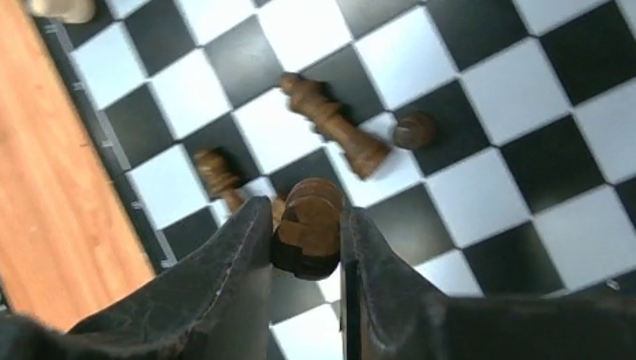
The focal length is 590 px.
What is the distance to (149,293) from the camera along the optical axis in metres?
0.088

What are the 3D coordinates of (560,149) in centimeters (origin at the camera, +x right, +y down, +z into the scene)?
(9.3, -1.2, 22.3)

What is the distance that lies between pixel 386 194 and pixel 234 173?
0.231 ft

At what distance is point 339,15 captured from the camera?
0.240 meters

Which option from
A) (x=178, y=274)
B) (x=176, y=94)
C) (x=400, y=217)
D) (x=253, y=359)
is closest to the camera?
(x=178, y=274)

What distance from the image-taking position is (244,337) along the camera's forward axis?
11.2 cm

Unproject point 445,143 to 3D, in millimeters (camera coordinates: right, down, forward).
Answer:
(52, -15, 236)

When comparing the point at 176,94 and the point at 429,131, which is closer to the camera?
the point at 429,131

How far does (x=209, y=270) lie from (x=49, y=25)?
23.8 cm

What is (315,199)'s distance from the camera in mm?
152

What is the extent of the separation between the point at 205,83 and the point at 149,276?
11.1 centimetres

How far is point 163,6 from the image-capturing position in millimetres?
264

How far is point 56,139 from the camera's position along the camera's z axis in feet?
1.036

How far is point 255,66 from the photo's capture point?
0.255 metres

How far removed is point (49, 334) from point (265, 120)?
0.723 feet

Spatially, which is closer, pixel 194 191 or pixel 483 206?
pixel 483 206

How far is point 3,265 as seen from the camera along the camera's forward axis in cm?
34.2

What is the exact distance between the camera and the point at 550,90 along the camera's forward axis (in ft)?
0.722

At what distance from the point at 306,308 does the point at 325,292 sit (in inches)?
0.49

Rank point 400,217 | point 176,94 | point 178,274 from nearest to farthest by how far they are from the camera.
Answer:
point 178,274 < point 400,217 < point 176,94

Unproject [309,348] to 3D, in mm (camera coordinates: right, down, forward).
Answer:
(-4, 76, 271)

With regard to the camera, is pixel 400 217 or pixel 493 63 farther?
pixel 400 217

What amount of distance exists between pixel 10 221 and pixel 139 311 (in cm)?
29.6
